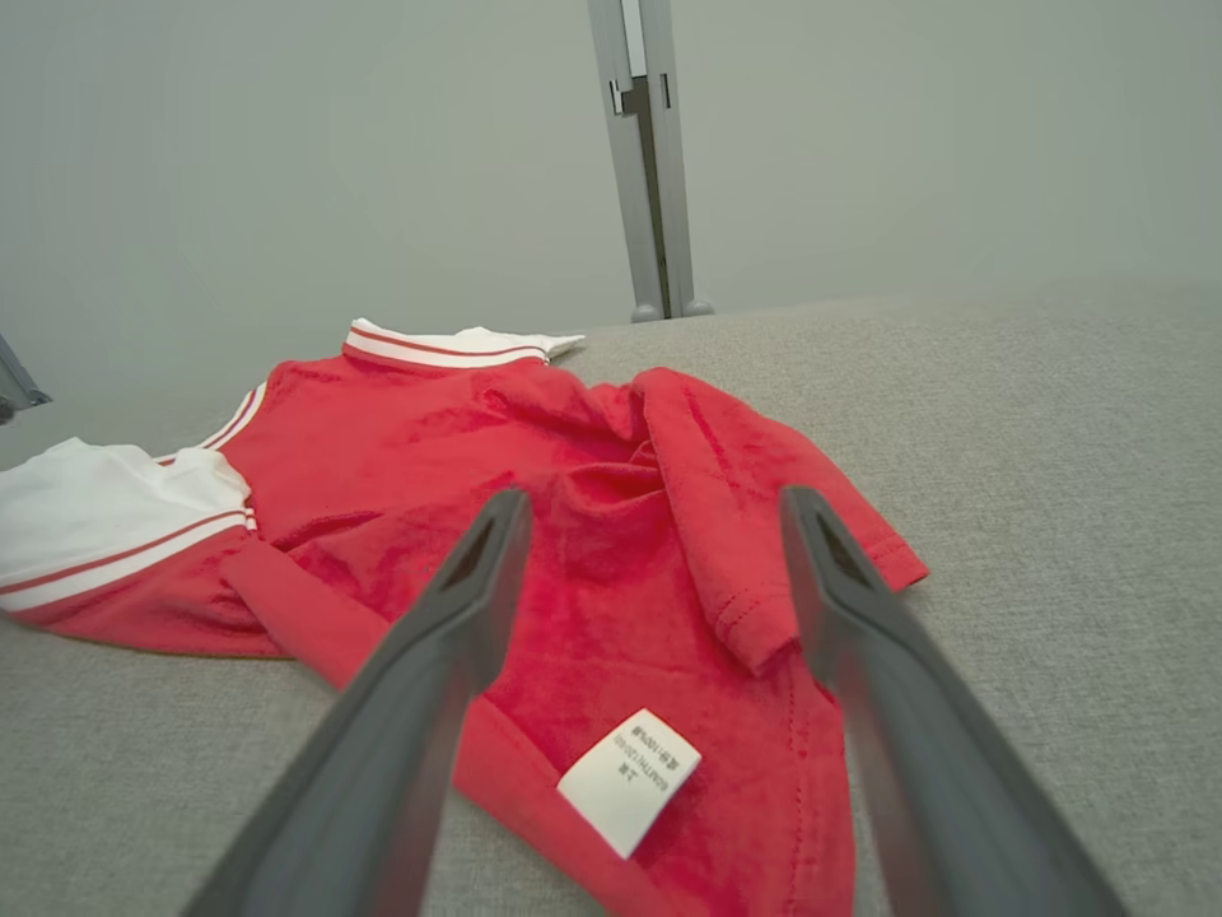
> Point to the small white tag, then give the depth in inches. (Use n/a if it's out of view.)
(629,780), 6.3 inches
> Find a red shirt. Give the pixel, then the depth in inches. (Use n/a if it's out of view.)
(633,599), 8.1 inches
